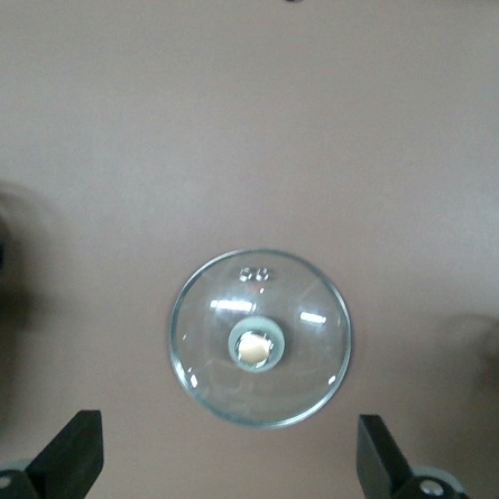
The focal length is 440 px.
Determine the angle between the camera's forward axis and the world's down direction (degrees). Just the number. 6
